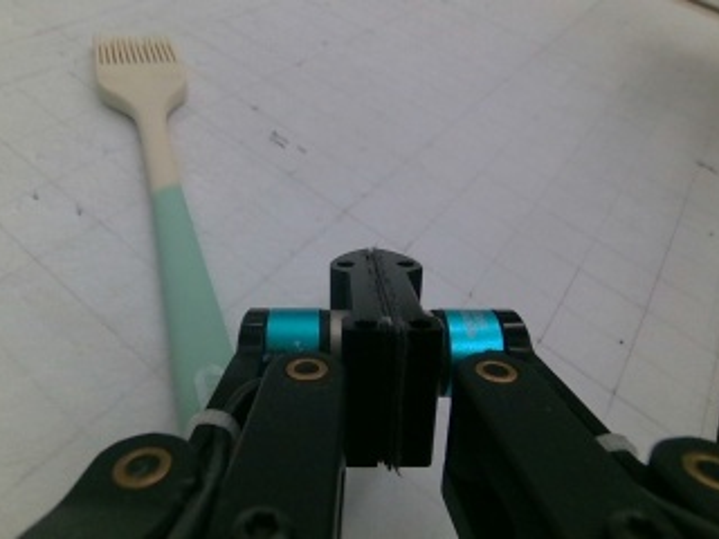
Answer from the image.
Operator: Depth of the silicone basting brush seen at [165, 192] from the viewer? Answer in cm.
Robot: 15 centimetres
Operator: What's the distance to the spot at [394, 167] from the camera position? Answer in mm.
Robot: 185 millimetres
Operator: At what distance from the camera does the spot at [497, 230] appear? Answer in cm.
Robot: 18 centimetres
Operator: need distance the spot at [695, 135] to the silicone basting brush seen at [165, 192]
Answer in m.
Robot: 0.26 metres
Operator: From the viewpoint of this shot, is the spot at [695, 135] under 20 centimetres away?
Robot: No
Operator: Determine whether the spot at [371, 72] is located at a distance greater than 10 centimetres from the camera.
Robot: Yes
